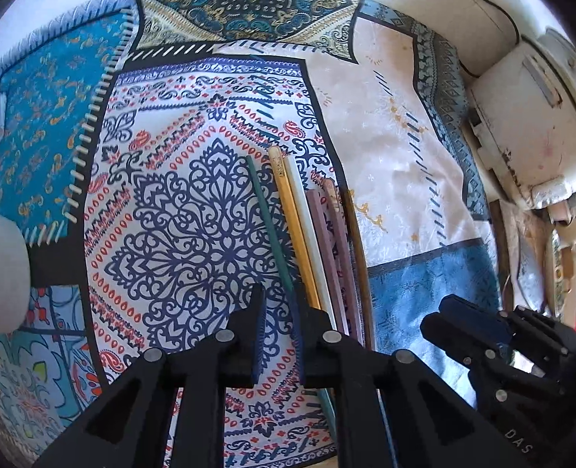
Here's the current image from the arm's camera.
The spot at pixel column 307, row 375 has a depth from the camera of 6.6 centimetres.
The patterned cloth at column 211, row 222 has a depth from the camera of 13.0 centimetres.
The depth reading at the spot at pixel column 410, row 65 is 22.3 centimetres.
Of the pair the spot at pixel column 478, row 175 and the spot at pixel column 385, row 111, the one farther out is the spot at pixel column 478, row 175.
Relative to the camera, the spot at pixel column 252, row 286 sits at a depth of 12.1 centimetres.
